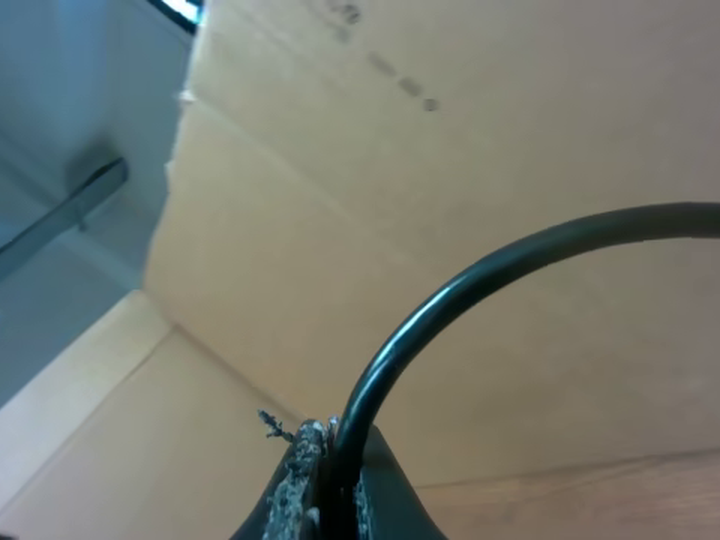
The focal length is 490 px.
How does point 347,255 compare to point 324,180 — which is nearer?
point 324,180

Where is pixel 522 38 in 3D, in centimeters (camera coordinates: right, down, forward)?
(12.3, -17.6, 36.8)

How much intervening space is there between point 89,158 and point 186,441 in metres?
2.539

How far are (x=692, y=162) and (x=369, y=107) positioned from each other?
27.5 centimetres

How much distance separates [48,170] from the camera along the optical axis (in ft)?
9.663

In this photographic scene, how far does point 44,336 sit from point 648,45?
10.084 ft

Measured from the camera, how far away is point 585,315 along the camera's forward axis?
0.527m

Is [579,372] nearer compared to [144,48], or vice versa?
[579,372]

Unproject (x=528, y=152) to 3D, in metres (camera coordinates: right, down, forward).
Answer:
(0.148, -0.103, 0.428)

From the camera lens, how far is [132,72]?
8.466 ft

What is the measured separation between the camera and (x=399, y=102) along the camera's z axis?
1.490ft

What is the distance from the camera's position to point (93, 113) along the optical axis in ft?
9.151

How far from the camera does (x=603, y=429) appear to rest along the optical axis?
63.9cm

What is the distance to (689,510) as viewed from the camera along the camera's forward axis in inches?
22.12

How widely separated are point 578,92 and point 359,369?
0.577 m

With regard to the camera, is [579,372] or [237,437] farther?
[237,437]

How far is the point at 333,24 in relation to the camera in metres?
0.430

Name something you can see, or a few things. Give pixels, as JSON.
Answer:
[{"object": "black cable", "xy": [506, 263]}]
